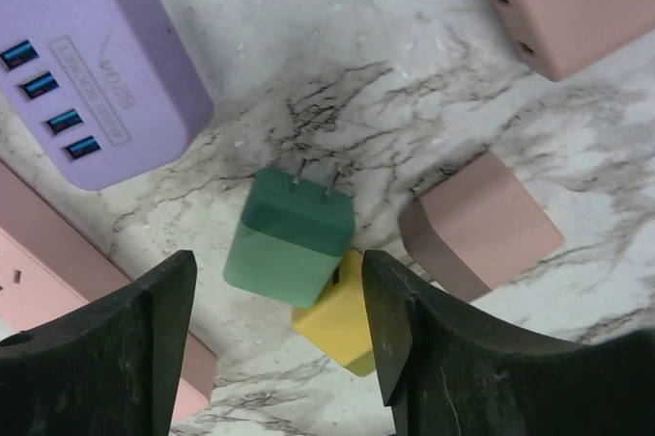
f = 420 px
Q1. Dragging the pink power strip to the right in the image: toward the centre or away from the centre?
A1. Toward the centre

Q2. Suppose the yellow plug near (331, 324) gets packed so it sits right over the pink power strip. In the photo, does the yellow plug near (331, 324) move right or left?
A2. Left

Q3. If a scanner read this picture from top to bottom, which of the yellow plug near (331, 324) or the pink power strip would get scanned last?
A3. The yellow plug

Q4. In a coordinate system for this image where y increases upward, would the yellow plug near (331, 324) get a lower y value than the teal plug near (295, 228)?
A4. Yes

